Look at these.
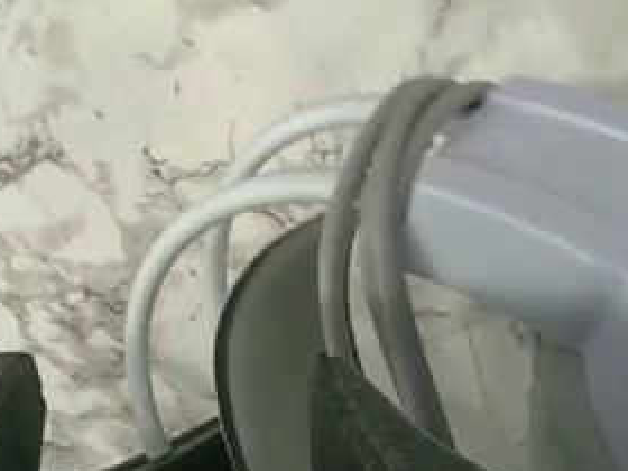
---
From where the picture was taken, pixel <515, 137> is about 6.6 inches away.
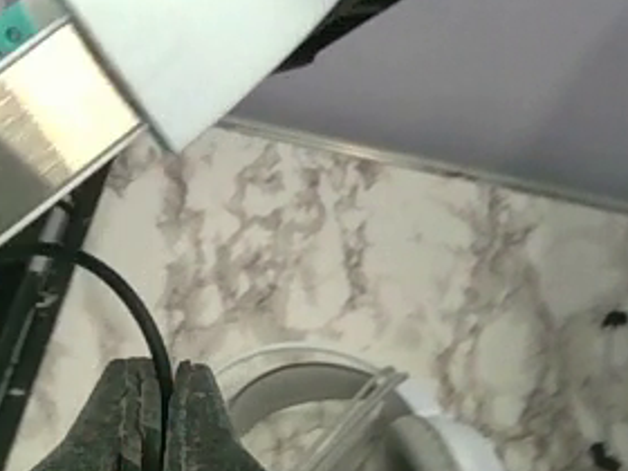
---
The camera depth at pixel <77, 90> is 4.9 inches.
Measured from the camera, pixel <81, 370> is 27.9 inches away.
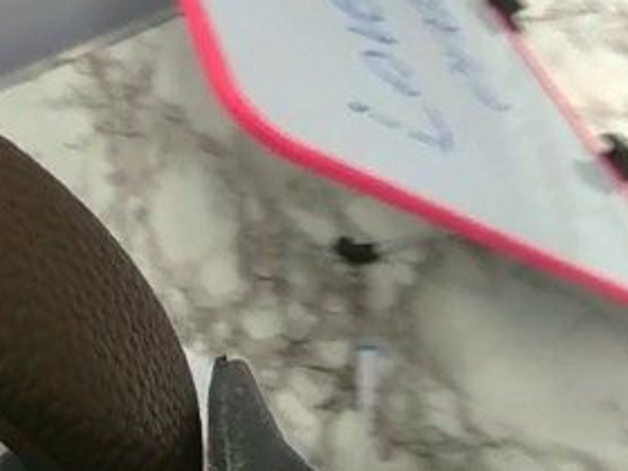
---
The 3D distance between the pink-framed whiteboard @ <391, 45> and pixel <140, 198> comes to 9.0 inches.
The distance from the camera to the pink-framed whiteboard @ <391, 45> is 17.3 inches.
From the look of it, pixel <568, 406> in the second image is 30.7 inches from the camera.
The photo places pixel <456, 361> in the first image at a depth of 12.4 inches.
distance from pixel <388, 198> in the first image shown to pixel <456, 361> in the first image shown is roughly 6.5 inches
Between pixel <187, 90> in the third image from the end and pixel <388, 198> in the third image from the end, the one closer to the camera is pixel <388, 198> in the third image from the end.
